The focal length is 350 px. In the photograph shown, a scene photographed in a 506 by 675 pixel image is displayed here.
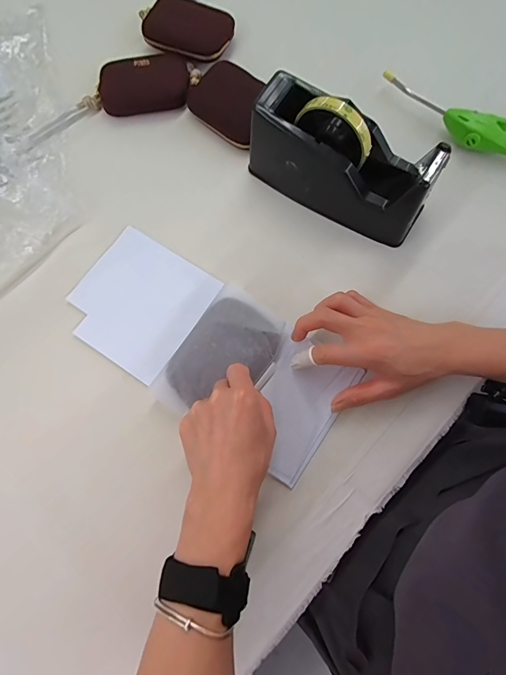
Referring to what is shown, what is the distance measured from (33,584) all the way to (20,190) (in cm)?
43.2

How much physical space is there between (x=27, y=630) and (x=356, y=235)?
0.518m

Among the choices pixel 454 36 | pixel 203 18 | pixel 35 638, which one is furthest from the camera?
pixel 454 36

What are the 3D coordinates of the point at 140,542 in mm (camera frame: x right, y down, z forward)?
(-118, 216, 373)

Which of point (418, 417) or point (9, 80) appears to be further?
point (9, 80)

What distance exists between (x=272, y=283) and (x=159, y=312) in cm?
13.5

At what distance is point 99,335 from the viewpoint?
0.393 meters

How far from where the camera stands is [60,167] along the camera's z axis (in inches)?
17.36

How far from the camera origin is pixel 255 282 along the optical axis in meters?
0.411

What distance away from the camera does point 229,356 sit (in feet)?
1.167

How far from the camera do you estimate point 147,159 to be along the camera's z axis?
0.429 meters

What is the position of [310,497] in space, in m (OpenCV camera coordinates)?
(0.058, 0.159, 0.352)

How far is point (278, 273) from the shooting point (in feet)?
1.352

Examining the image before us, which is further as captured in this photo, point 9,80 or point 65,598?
point 9,80

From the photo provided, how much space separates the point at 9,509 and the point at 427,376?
42.9 centimetres

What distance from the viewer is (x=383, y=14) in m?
0.571

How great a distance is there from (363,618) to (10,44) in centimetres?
81.9

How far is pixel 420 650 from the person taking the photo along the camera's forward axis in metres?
0.214

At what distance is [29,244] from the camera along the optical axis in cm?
41.1

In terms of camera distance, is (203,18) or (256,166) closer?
(256,166)

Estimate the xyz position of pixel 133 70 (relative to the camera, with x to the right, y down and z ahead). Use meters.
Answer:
(-0.153, -0.341, 0.452)

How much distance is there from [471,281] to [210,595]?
0.405 metres

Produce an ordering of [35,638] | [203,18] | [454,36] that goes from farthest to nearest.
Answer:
[454,36] > [203,18] > [35,638]
